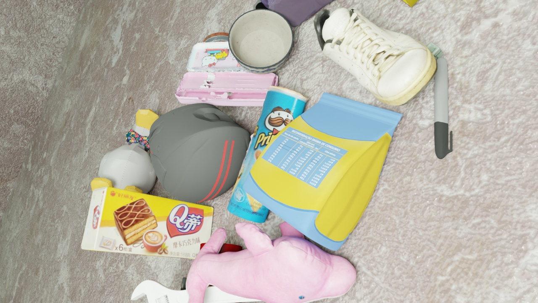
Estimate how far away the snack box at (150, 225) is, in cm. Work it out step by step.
Edges: (87, 217), (211, 232)
Physical size across the line of sight ≈ 23.8 cm
Size in the image = √((211 − 87)² + (232 − 217)²) = 125 px
Focal length ≈ 390 px
Distance = focal length × physical size / size in the image = 390 × 23.8 / 125 = 74.3 cm
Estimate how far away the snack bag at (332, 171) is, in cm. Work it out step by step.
Edges: (380, 108), (306, 237)
Physical size across the line of sight ≈ 21.8 cm
Size in the image = √((380 − 306)² + (237 − 108)²) = 149 px
Distance = focal length × physical size / size in the image = 390 × 21.8 / 149 = 57.1 cm
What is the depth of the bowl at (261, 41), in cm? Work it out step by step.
Edges: (228, 41), (293, 41)
Physical size across the line of sight ≈ 11.9 cm
Size in the image = 293 − 228 = 65 px
Distance = focal length × physical size / size in the image = 390 × 11.9 / 65 = 71.4 cm
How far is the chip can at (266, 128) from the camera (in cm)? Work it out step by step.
Edges: (289, 89), (244, 219)
Physical size across the line of sight ≈ 23.8 cm
Size in the image = √((289 − 244)² + (219 − 89)²) = 138 px
Distance = focal length × physical size / size in the image = 390 × 23.8 / 138 = 67.3 cm
